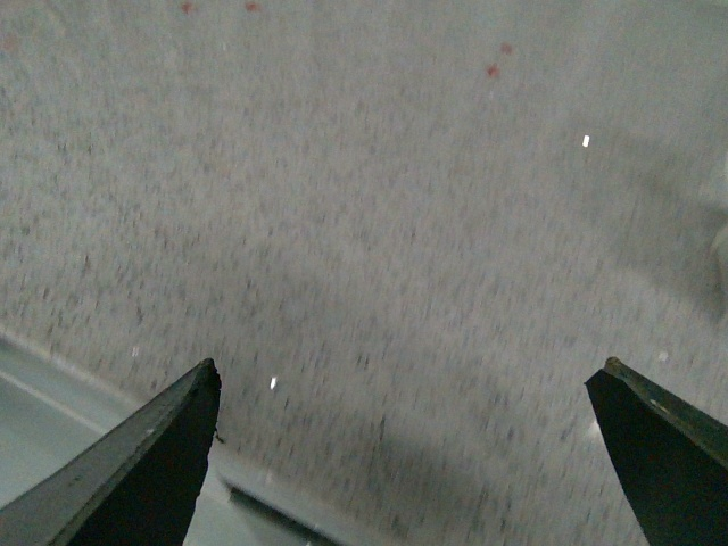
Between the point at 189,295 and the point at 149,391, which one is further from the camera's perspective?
the point at 189,295

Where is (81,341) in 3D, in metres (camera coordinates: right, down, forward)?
(-0.119, 0.026, 0.190)

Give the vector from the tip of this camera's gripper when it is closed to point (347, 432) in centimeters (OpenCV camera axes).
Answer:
(-1.5, 3.9, 7.8)

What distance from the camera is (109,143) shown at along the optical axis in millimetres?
265

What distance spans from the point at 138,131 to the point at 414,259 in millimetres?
187

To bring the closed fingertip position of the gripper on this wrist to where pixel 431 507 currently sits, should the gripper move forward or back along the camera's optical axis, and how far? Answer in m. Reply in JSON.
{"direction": "forward", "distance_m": 0.064}

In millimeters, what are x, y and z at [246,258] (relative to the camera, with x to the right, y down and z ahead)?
(-59, -11, 229)

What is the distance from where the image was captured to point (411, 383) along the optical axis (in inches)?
7.71

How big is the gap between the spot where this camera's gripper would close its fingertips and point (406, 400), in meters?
0.09

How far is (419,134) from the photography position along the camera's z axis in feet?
1.04

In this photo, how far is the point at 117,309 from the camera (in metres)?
0.20

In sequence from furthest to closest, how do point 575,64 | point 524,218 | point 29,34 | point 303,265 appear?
point 575,64
point 29,34
point 524,218
point 303,265

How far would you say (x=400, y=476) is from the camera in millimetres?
172

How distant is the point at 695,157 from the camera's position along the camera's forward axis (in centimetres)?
34.4

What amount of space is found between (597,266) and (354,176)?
0.496ft

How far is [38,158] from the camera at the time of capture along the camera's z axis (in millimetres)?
249

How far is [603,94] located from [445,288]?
286mm

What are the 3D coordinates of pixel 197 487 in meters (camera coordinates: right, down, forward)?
(-0.033, 0.042, 0.090)

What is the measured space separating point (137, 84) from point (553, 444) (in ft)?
1.08

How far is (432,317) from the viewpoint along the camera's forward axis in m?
0.22

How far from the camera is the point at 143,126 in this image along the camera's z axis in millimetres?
280

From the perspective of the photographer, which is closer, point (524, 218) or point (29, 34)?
point (524, 218)

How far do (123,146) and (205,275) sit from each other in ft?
0.36

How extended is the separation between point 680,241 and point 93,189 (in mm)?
344

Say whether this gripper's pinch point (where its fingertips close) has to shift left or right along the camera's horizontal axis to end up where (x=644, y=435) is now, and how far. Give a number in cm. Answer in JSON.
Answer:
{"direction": "right", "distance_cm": 4.3}

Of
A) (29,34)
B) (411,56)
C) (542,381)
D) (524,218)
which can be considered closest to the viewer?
(542,381)

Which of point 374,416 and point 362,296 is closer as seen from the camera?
point 374,416
